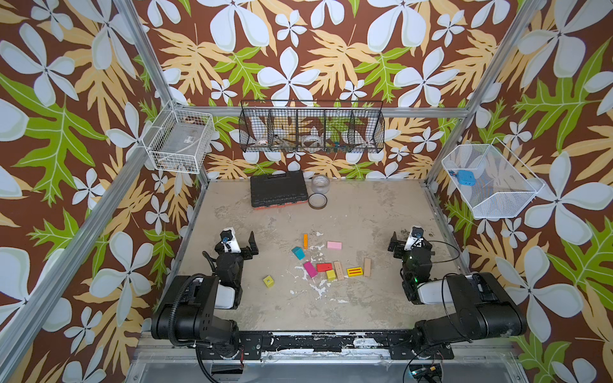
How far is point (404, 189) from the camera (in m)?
1.220
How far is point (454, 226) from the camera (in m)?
1.074
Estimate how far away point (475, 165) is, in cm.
92.4
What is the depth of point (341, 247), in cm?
96.7
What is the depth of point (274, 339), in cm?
77.2
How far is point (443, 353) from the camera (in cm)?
74.1
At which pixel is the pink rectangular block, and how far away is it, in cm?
(331, 245), 97.7 cm
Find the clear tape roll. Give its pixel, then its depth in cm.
(320, 183), 121.4 cm
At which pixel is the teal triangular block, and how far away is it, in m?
(300, 253), 0.947 m
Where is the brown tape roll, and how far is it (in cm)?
(318, 201), 114.5 cm
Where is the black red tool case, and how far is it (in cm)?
(272, 191), 114.4 cm
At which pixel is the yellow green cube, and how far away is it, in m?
(268, 281), 0.869 m
